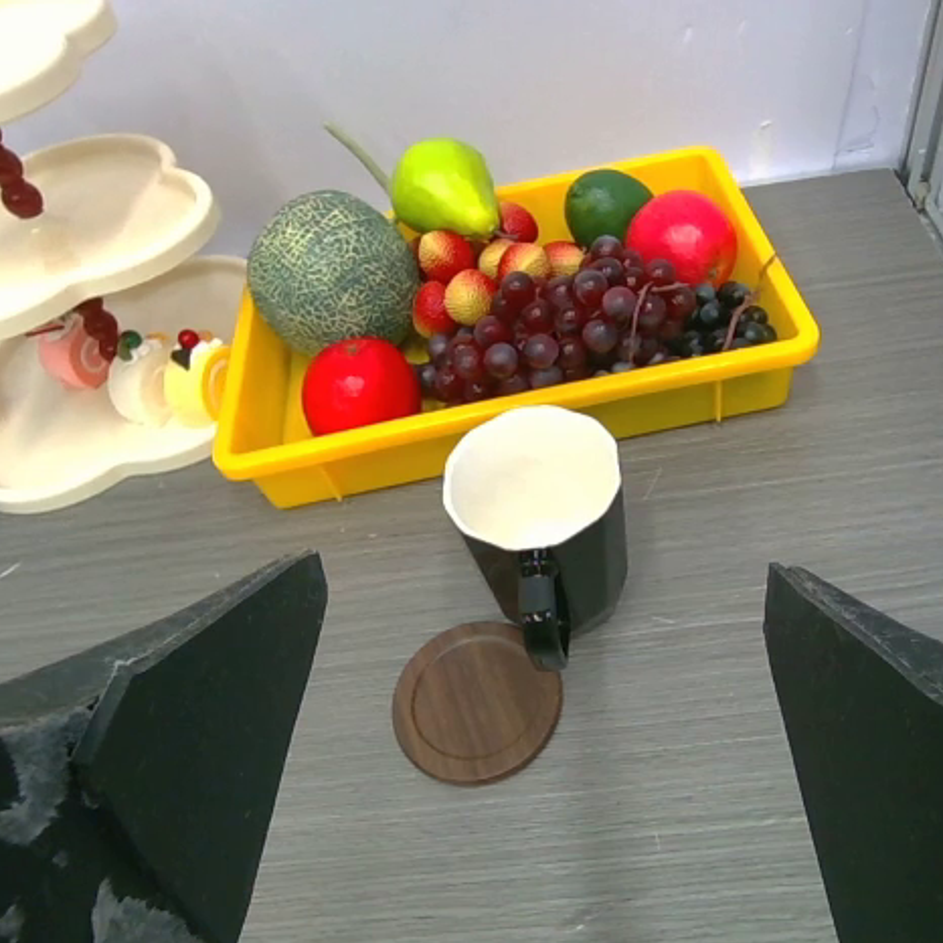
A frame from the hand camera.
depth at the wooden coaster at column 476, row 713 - 40.7 cm
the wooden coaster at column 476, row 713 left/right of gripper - left
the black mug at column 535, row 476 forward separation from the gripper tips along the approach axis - 16.6 cm
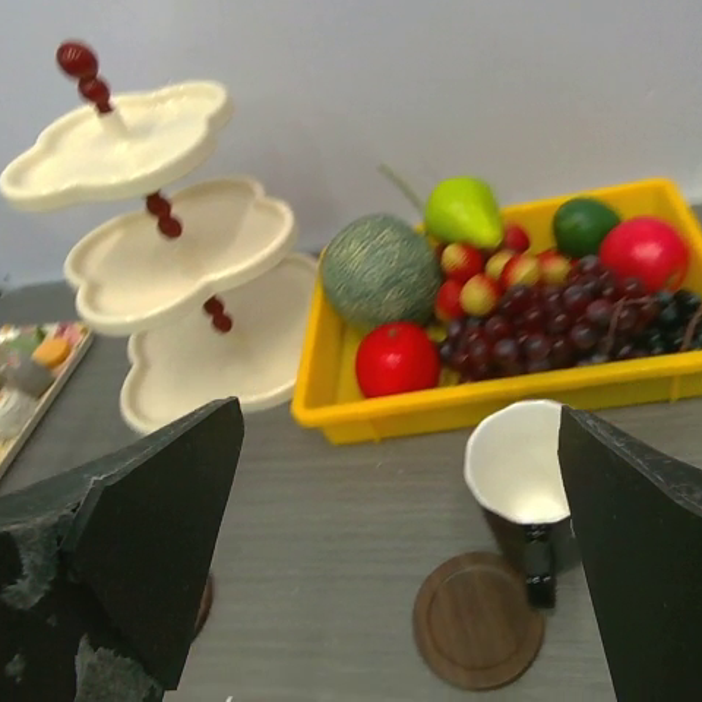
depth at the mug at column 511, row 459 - 35.6 cm
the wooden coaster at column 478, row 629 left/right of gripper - right
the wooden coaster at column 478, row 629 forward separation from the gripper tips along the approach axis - 1.9 cm
